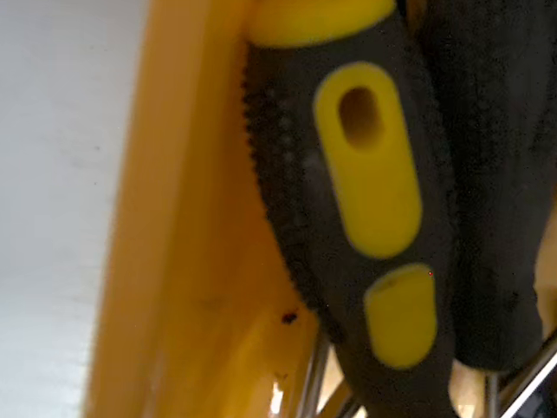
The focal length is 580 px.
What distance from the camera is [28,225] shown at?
0.132 m

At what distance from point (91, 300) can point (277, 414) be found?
44 mm

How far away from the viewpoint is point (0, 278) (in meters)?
0.136

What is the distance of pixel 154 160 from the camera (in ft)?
0.198

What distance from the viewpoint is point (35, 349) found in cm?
13.9

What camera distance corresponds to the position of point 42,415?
14.2 centimetres

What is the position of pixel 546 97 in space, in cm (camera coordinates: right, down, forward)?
(3.6, -1.4, 7.2)

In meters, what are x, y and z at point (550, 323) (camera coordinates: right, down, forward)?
(0.061, 0.025, 0.125)

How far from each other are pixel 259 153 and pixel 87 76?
64 millimetres

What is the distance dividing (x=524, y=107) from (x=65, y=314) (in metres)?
0.102

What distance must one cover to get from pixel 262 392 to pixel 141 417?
0.066m

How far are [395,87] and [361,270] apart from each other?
22 millimetres

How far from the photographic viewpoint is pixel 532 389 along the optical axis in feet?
0.375

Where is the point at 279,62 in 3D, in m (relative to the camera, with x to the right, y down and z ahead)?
(0.000, -0.015, 0.066)

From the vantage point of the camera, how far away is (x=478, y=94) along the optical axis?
7.3 cm

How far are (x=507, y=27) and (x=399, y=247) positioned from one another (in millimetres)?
29

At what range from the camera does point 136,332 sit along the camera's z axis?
6.4 cm

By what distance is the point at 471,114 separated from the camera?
74 millimetres
